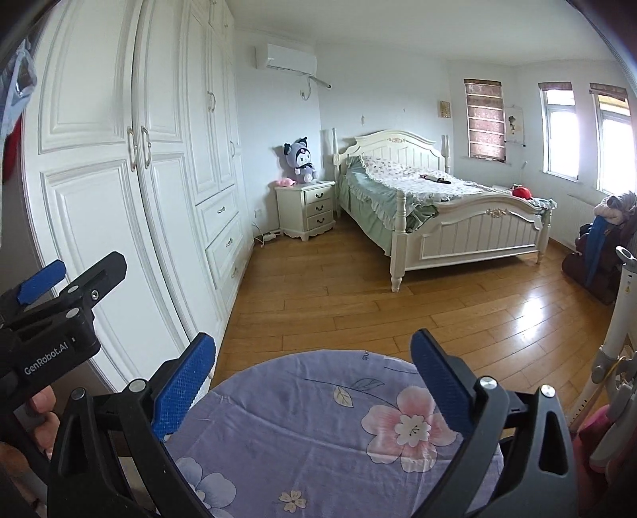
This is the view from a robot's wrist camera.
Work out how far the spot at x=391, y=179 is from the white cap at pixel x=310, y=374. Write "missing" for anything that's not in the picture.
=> missing
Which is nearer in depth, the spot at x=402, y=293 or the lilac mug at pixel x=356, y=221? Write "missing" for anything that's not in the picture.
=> missing
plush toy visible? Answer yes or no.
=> Yes
